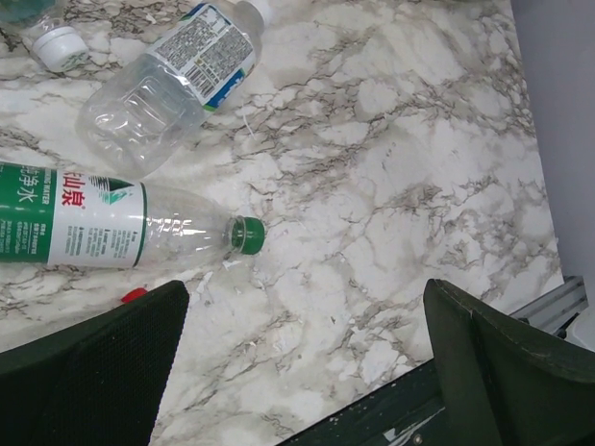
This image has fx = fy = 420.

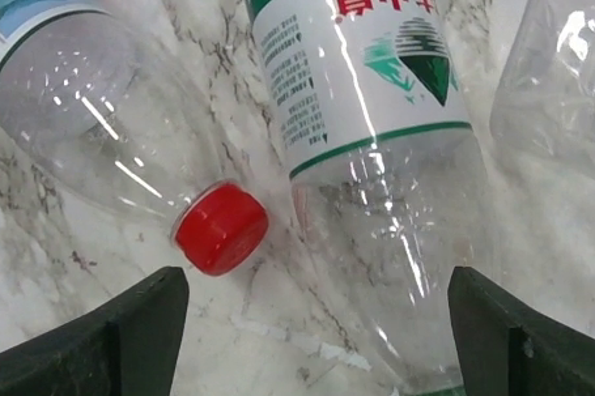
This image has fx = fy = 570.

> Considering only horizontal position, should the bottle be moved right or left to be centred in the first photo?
right
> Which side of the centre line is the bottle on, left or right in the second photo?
left
